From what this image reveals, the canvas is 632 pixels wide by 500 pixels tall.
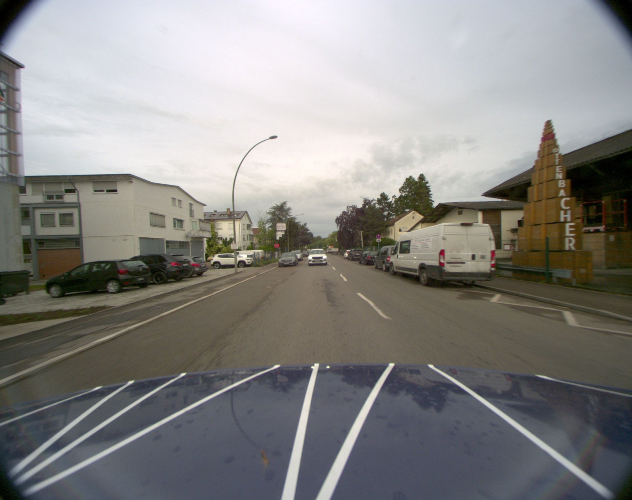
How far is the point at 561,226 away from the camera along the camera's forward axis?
8.35 m

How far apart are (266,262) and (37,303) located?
17581 mm

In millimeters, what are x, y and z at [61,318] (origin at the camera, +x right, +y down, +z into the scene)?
(-7299, 1886, 6335)

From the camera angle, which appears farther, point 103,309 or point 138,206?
point 138,206

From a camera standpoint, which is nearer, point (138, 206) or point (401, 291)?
point (401, 291)

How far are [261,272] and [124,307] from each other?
34.4ft

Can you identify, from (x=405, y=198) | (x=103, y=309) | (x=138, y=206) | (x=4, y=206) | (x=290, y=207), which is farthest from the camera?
(x=405, y=198)

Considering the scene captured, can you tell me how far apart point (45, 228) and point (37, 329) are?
2583 centimetres

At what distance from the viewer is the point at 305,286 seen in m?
10.0

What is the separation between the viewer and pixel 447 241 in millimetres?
8035

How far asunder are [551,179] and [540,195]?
26.3 inches

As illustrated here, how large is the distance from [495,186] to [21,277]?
30188 millimetres

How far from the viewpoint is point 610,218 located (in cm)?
1259

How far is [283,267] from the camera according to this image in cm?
2254

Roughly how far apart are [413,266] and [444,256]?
227 centimetres

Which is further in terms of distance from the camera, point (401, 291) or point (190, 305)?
point (401, 291)

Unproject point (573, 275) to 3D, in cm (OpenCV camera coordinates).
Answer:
(957, 84, 827)

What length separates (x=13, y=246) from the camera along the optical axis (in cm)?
1194

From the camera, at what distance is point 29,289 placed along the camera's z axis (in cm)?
1178

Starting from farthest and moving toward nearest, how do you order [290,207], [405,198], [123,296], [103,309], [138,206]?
[405,198] → [290,207] → [138,206] → [123,296] → [103,309]

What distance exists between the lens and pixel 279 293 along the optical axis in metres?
8.81

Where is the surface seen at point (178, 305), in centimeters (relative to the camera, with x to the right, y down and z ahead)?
(-468, 176, 746)

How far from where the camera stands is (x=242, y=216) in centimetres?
5537
